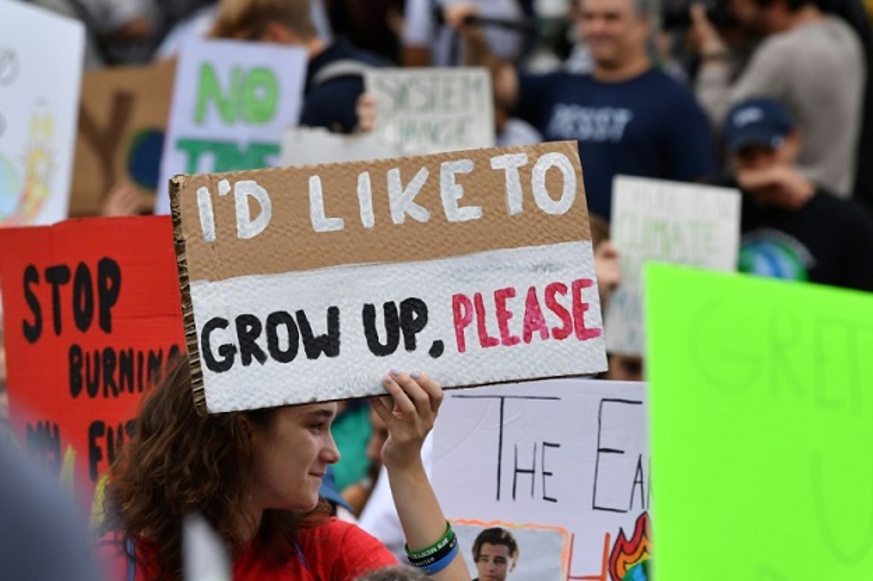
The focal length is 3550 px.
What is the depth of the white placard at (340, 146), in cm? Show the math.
Edges: (278, 160), (399, 150)
True size ≈ 35.0 cm
Size in pixels = sqrt((399 - 278)^2 + (160 - 150)^2) = 121 px
Depth = focal length * true size / size in pixels = 3550 * 35.0 / 121 = 1026.9 cm
